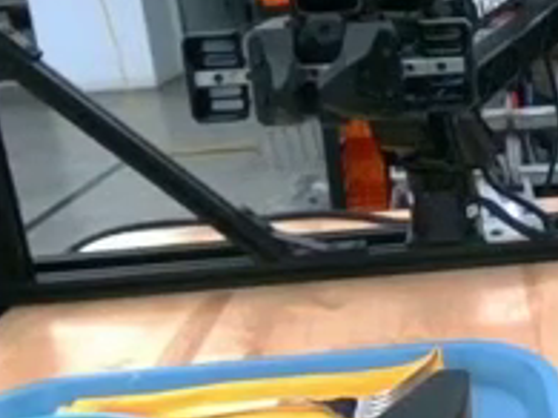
From where this photo was taken, how far away is point <301, 167>? Give it in centimetres.
311.0
What's the camera's distance to point <52, 15>? Give it in centimetres.
563.1
Depth estimate for point <227, 365>, please. Give it in centimetres.
59.1
